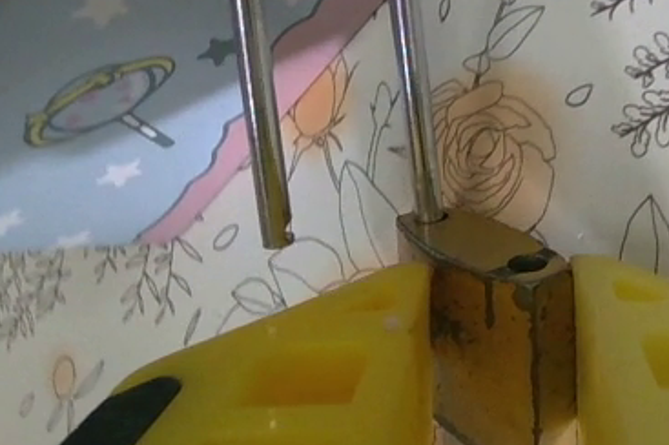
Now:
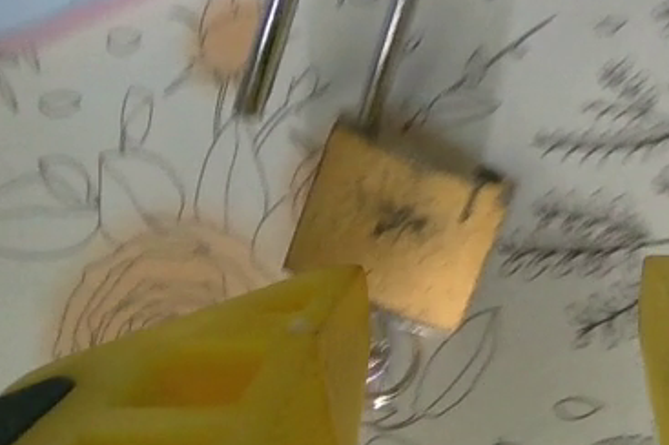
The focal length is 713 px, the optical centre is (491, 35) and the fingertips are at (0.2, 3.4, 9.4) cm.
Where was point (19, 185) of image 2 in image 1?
[229, 320]
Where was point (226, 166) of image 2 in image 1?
[357, 210]
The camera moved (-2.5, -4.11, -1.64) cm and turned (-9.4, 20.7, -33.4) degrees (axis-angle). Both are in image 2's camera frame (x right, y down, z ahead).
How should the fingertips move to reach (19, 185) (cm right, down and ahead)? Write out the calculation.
In image 1: (229, 320)
Lens distortion: small
With the camera's turn undone = (229, 320) rotated by (9.4, -20.7, 33.4) degrees = (-214, -61)
Shift in y = -61 - 185 = -246 px
Pixels from centre = -61 - 35 = -96 px
Depth = (focal length × move down - pixels from centre × move ahead) / shift = (713 × (-4.11) - (-96) × (-1.64)) / (-246) = (-2930.43 - 157.44) / (-246) = -3087.87 / (-246) = 12.6 cm
Right of the camera ≈ -8.5 cm
Down from the camera ≈ 2.7 cm
Offset = (right, down, depth) - fingertips = (-8.5, 2.7, 12.6) - (0.2, 3.4, 9.4) = (-8.7, -0.7, 3.2) cm
Between the fingers? no
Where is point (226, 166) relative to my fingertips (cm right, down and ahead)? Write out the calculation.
In image 1: (357, 210)
Lens distortion: small
With the camera's turn undone = (357, 210) rotated by (9.4, -20.7, 33.4) degrees = (21, -84)
Shift in y = -84 - 166 = -250 px
Pixels from centre = -84 - 35 = -119 px
Depth = (focal length × move down - pixels from centre × move ahead) / shift = (713 × (-4.11) - (-119) × (-1.64)) / (-250) = (-2930.43 - 195.16) / (-250) = -3125.59 / (-250) = 12.5 cm
Right of the camera = (x - centre x) × depth / focal length = (226 - 491) × 12.5 / 713 = -4.6 cm
Down from the camera = (y - centre y) × depth / focal length = (166 - 35) × 12.5 / 713 = 2.3 cm
Offset = (right, down, depth) - fingertips = (-4.6, 2.3, 12.5) - (0.2, 3.4, 9.4) = (-4.8, -1.1, 3.1) cm
Between the fingers? no
